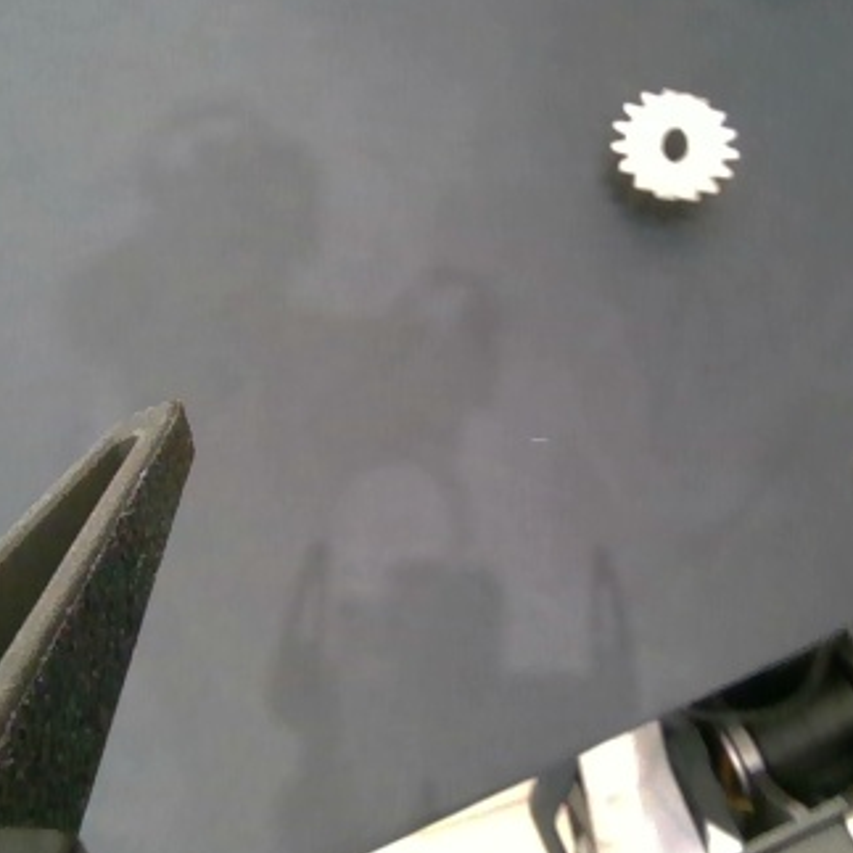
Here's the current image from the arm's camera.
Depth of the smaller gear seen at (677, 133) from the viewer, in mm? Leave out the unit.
325

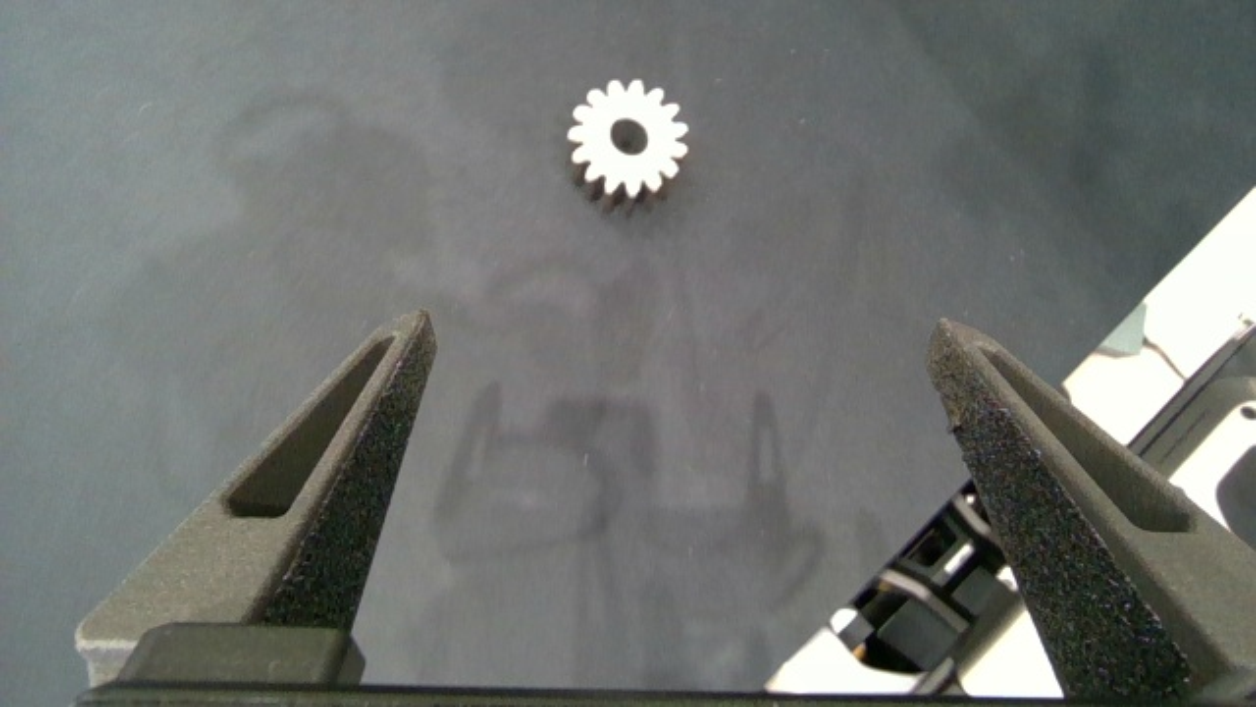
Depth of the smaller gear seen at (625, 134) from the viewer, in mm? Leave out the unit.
240

